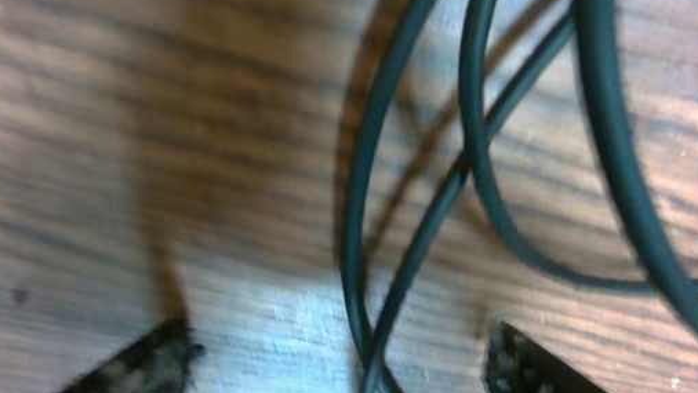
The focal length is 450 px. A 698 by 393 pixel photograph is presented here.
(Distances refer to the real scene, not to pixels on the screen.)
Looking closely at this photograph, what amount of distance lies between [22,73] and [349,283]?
0.231 feet

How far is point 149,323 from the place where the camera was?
95 mm

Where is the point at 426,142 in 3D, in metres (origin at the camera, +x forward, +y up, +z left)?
(0.085, 0.010, -0.015)

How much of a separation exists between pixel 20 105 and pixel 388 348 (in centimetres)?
8.7

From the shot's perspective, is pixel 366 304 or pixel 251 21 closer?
pixel 251 21

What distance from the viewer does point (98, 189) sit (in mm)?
83

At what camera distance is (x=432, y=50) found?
7.9cm

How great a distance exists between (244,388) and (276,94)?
2.64 inches

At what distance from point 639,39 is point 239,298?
0.092 m

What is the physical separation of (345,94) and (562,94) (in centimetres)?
4.1

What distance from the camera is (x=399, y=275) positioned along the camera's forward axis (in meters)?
0.094

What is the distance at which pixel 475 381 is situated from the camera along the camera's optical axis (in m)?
0.107

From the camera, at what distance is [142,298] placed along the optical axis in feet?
0.303

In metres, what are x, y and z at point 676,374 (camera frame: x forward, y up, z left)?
(0.112, -0.044, -0.081)

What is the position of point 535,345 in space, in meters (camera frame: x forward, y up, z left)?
(0.081, -0.026, -0.033)

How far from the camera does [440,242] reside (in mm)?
93

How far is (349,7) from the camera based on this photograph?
7.5cm

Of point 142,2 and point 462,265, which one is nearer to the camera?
point 142,2

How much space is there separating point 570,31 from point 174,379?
0.326 feet

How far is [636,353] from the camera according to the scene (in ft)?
0.355
